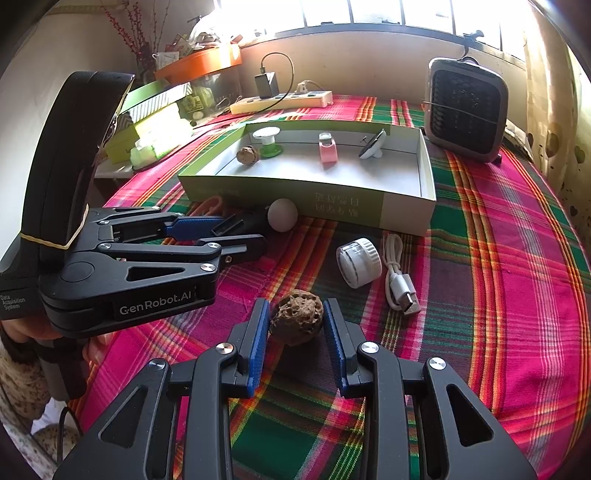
distance camera the cream power strip located at 285,103
In m, please. A rough figure will do. Format: JSON
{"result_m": 0.44}
From the camera, how far is the grey fan located at 465,109? In m, please. A rough figure will do. Format: JSON
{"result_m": 0.18}
The white ridged cap located at 358,262 and the walnut located at 296,317: which is further from the camera? Format: JSON
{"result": "white ridged cap"}
What depth does the camera see the surface at 204,236 at? In m, please. A rough figure will do. Format: JSON
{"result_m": 0.17}
How far does the camera sit from the surface at 345,176? In m, please. A rough figure will do. Format: JSON
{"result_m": 0.22}
Estimate how far from the lens the surface at 214,126 is. In m, please. A rough figure will do. Format: JSON
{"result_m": 0.46}
